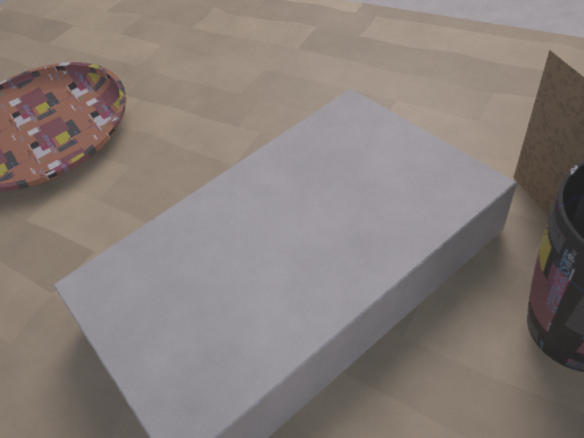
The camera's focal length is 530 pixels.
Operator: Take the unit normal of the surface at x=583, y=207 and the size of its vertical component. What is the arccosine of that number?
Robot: 87°
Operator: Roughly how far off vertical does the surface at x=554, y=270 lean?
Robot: 2°
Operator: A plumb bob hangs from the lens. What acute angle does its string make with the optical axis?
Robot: 40°
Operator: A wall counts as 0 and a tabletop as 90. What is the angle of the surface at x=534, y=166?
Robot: 0°
